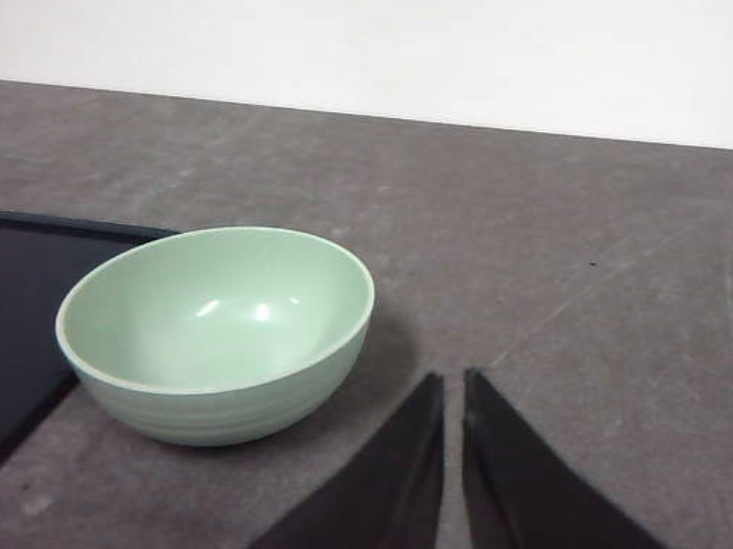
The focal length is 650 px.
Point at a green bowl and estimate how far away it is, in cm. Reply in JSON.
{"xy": [211, 335], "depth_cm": 35.7}
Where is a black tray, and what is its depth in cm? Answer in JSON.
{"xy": [35, 256], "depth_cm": 41.7}
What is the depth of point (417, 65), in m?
0.708
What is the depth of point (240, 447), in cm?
29.5
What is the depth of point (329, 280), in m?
0.348
